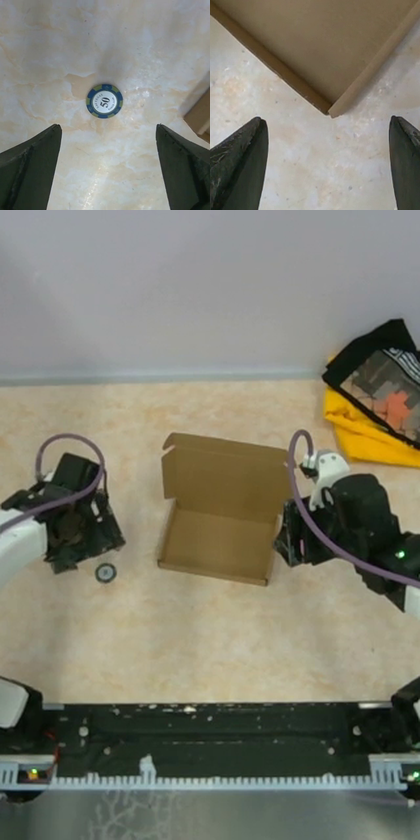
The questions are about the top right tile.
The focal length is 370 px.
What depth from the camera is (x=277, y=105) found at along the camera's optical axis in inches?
12.24

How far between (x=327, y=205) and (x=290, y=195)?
31 mm

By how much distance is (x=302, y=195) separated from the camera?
0.306 meters

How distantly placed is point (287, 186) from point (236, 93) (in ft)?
0.289

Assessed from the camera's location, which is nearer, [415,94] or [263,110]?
[415,94]

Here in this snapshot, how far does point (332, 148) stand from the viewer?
0.297m

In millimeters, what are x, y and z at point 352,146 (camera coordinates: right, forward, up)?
(29, 292, -31)

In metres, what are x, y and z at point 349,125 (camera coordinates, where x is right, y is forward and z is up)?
(0.027, 0.292, -0.016)

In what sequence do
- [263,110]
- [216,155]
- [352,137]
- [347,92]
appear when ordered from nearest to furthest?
[216,155], [347,92], [352,137], [263,110]

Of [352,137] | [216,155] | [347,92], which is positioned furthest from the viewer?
[352,137]

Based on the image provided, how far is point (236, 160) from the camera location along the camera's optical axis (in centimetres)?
10.2

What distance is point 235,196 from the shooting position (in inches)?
4.06

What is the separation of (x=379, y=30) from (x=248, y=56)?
11.3cm

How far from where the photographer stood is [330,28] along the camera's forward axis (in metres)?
0.293

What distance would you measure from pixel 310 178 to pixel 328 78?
0.265 ft

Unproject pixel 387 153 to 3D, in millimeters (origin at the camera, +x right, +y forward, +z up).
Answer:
(55, 283, -36)

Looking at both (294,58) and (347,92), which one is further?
(294,58)

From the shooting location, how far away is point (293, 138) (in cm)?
30.7

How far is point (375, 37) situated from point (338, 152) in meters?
0.094

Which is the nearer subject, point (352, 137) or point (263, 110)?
point (352, 137)

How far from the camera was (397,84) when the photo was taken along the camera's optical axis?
278mm

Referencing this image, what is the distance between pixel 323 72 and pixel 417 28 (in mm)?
80

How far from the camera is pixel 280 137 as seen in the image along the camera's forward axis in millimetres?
311
